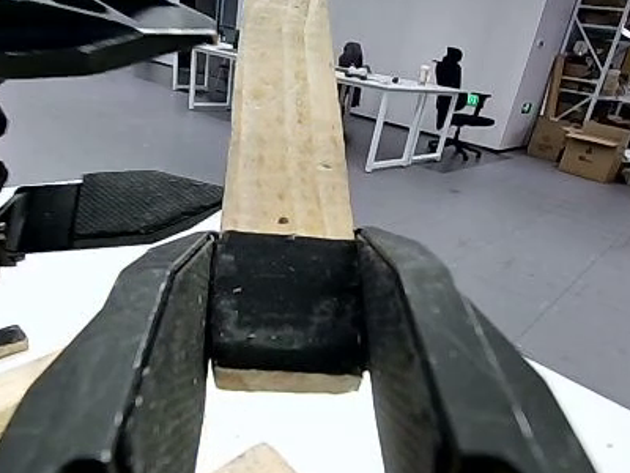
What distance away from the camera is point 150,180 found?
6.21 inches

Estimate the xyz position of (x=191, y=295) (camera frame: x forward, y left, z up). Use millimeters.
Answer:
(81, 21, -10)

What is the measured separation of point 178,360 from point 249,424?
0.290m

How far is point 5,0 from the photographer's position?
99 mm

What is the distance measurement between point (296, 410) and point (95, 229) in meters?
0.253

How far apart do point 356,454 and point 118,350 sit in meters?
0.306

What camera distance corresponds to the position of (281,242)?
0.101m

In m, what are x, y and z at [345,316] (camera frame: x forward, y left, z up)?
(0.093, -0.006, -0.015)

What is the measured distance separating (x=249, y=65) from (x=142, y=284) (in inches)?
3.60

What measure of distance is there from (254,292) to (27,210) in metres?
0.107

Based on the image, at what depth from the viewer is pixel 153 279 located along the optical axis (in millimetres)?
73

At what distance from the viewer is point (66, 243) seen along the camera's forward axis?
0.148 m

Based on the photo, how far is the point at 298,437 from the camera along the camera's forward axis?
0.337 meters

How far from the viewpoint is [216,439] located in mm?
323

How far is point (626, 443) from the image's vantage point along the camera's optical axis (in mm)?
390

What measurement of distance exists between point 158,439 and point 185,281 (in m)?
0.024

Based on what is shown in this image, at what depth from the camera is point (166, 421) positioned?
65mm

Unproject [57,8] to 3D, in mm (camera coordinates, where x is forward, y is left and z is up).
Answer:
(101, 57, 50)
